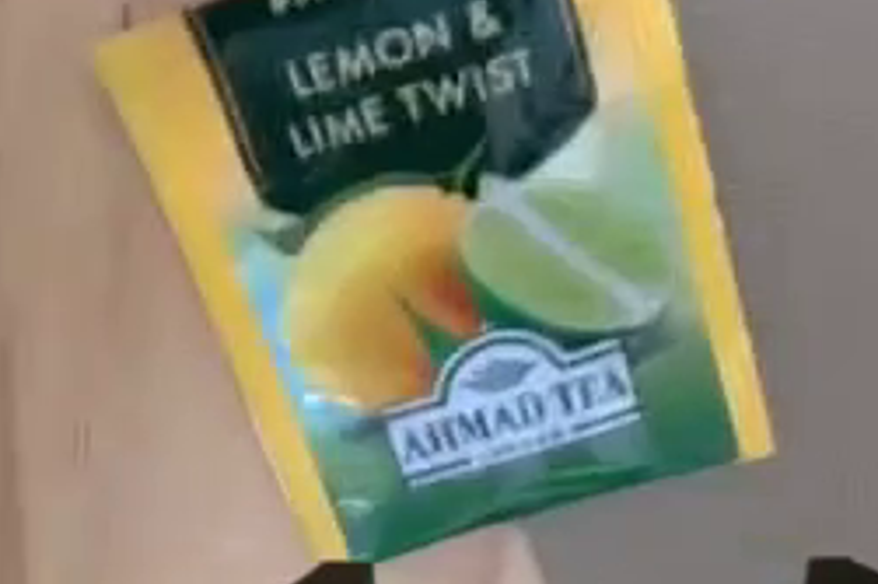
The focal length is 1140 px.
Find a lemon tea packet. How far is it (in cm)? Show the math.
Position in the image: (411, 113)
Edges: (202, 294), (706, 159)
Span in pixels = sqrt((706 - 202)**2 + (294 - 159)**2) = 522 px
Actual span ~ 6.4 cm
Distance = focal length * actual span / span in pixels = 1140 * 6.4 / 522 = 14.0 cm
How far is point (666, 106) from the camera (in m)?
0.134
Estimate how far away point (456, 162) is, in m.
0.133
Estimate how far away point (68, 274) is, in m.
0.139
